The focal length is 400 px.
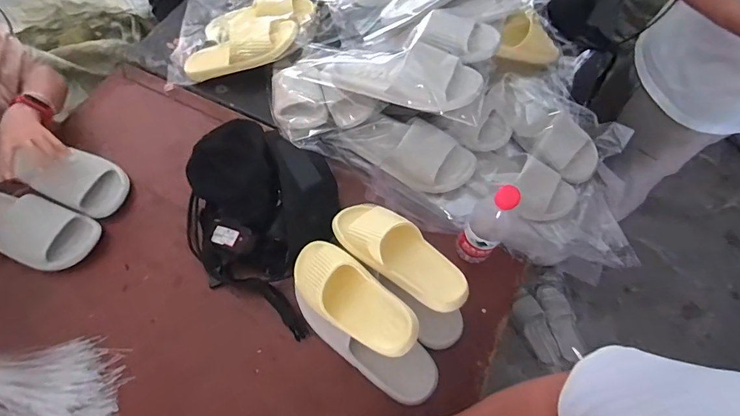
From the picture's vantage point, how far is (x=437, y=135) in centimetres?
75.9

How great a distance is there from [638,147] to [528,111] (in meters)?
0.40

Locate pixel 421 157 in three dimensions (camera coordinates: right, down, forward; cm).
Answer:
(9.6, -9.5, 75.7)

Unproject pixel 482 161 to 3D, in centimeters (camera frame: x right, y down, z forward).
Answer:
(22.4, -9.3, 79.8)

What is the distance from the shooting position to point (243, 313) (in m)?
0.70

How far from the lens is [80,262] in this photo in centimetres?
74.6

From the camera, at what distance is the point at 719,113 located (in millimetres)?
842

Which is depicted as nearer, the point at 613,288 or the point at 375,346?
the point at 375,346

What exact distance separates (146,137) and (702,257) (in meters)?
2.10

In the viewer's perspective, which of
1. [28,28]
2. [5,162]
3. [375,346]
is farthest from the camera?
[28,28]

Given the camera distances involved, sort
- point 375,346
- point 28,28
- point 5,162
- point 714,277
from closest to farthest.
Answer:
point 375,346 → point 5,162 → point 28,28 → point 714,277

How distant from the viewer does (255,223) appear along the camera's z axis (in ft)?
2.32

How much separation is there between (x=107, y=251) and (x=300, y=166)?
1.317 ft

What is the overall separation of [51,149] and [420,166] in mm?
669

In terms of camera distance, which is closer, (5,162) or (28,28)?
(5,162)

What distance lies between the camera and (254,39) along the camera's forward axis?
2.711 feet

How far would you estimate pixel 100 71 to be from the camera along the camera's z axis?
1364 millimetres

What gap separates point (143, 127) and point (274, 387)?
24.33 inches

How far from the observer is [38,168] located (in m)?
0.70

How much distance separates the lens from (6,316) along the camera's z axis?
27.16 inches

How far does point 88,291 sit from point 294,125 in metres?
0.48

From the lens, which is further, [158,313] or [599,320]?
[599,320]

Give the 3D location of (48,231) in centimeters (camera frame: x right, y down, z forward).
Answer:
(-58.4, 4.2, 72.9)
